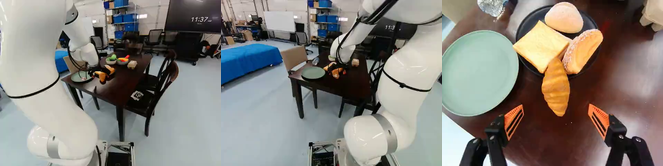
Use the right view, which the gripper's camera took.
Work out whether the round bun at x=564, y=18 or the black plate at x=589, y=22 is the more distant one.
My answer is the black plate.
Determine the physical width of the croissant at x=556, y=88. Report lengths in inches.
Around 2.6 in across.
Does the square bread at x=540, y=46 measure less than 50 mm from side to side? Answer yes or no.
no
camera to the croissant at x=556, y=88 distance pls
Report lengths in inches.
Its depth is about 7.2 in.
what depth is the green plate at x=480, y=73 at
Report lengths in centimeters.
24.4 cm, roughly.
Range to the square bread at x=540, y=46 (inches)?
It's about 8.7 in away.
